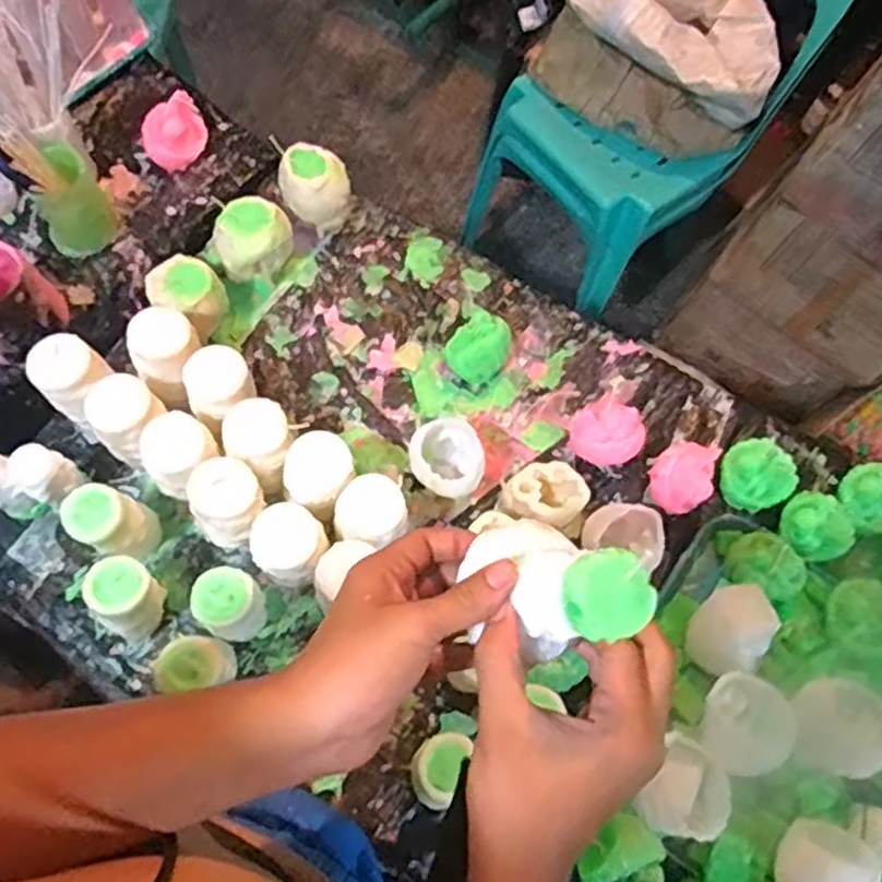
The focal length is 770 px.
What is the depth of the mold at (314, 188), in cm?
85.2
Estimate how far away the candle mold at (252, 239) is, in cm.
81.6
